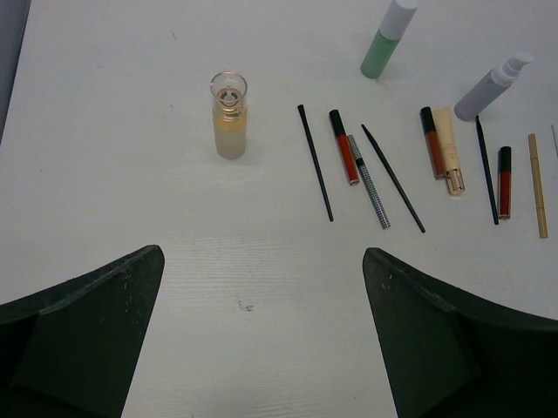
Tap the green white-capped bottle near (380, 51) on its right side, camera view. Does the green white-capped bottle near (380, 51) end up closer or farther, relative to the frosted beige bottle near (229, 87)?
closer
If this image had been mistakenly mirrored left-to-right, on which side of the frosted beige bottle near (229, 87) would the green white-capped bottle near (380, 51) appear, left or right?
left
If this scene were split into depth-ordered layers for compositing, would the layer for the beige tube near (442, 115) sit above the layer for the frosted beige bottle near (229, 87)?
no
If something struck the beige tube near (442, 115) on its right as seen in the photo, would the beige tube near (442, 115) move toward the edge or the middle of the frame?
the middle
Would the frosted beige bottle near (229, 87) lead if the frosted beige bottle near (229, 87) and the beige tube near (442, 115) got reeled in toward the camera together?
yes
